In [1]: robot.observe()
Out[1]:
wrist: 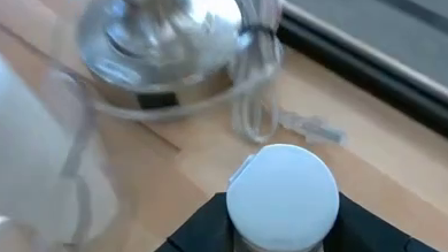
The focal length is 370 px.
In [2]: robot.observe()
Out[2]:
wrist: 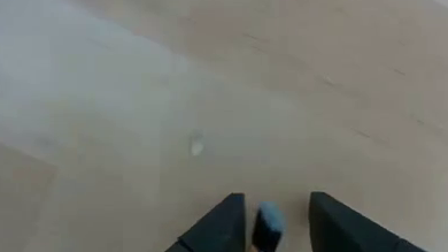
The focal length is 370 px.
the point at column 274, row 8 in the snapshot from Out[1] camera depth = 28.5 centimeters
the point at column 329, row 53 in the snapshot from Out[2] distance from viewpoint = 10.5 centimeters
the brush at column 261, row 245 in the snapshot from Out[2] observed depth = 10.7 centimeters
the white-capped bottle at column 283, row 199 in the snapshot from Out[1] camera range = 9.1 centimeters
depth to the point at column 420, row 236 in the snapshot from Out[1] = 23.3 centimeters
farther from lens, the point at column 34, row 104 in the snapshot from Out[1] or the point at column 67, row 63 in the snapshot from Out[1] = the point at column 67, row 63 in the snapshot from Out[1]
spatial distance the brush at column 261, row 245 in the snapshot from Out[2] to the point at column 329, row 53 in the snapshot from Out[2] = 5.8 centimeters
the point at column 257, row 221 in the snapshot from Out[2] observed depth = 10.7 centimeters
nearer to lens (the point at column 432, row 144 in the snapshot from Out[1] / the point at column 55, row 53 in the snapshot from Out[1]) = the point at column 432, row 144 in the snapshot from Out[1]
